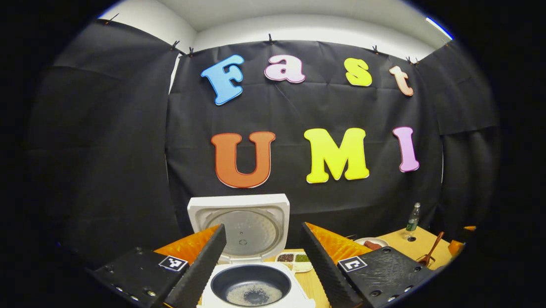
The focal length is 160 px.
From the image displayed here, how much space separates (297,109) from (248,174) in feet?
1.51

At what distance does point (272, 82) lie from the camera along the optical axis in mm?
817

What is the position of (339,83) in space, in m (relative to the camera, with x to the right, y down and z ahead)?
(0.395, -0.471, 0.797)

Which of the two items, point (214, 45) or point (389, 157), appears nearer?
point (389, 157)

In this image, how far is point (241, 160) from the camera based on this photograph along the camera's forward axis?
79.1cm

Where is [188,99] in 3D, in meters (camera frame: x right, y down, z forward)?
(-0.505, -0.372, 0.807)

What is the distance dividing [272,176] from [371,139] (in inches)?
23.50

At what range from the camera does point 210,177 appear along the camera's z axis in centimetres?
76.9

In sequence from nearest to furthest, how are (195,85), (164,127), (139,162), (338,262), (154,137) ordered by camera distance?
(338,262)
(139,162)
(154,137)
(164,127)
(195,85)

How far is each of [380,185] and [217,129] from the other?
3.194ft

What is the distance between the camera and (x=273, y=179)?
77.7 cm

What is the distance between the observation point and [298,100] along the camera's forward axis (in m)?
0.81

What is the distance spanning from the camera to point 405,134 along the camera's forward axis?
0.73 meters

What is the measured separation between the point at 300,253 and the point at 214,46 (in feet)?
5.11

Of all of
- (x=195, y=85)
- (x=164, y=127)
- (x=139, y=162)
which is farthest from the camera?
(x=195, y=85)

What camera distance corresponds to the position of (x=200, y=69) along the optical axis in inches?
32.76

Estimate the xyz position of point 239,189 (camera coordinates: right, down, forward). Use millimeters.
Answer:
(-170, 202, 772)

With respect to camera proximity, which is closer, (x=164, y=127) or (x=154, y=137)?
(x=154, y=137)

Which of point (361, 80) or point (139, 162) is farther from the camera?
point (361, 80)

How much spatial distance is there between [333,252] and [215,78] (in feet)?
3.36

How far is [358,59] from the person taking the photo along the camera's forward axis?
79.5 centimetres

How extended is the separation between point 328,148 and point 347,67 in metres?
0.63

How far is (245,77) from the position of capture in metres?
0.82
